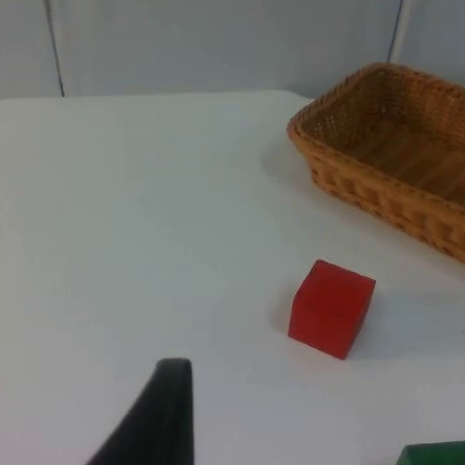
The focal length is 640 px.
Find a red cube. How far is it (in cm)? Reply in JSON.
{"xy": [331, 302], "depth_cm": 48.6}
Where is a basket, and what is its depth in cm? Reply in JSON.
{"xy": [436, 157], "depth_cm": 68.6}
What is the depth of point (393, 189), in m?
0.567
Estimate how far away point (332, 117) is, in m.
0.673
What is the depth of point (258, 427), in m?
0.463
